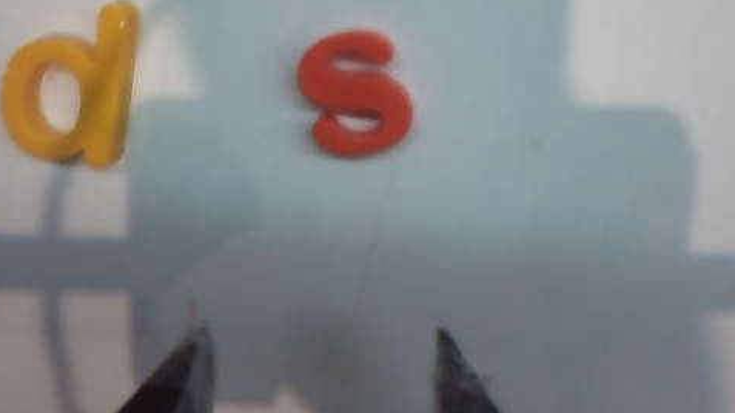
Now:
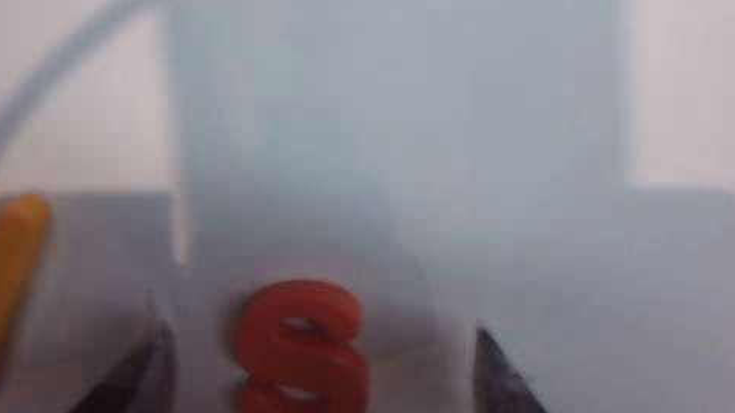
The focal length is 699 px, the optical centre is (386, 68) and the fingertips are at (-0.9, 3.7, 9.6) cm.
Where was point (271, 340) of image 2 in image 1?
[328, 73]
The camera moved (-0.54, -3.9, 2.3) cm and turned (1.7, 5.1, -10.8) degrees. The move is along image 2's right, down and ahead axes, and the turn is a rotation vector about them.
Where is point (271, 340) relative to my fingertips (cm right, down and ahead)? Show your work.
In image 1: (328, 73)
Lens distortion: small
Corrected for the turn = (328, 73) rotated by (-1.7, -5.1, 10.8) degrees = (263, 77)
Disparity in y = 77 - 340 = -263 px
Pixels from centre = 77 - 68 = 9 px
Depth = (focal length × move down - pixels from centre × move ahead) / disparity = (699 × (-3.9) - 9 × 2.3) / (-263) = (-2726.1 - 20.7) / (-263) = -2746.8 / (-263) = 10.4 cm
Right of the camera = (x - centre x) × depth / focal length = (271 - 386) × 10.4 / 699 = -1.7 cm
Down from the camera = (y - centre y) × depth / focal length = (340 - 68) × 10.4 / 699 = 4.0 cm
Offset = (right, down, depth) - fingertips = (-1.7, 4.0, 10.4) - (-0.9, 3.7, 9.6) = (-0.8, 0.3, 0.8) cm
Between the fingers? maybe
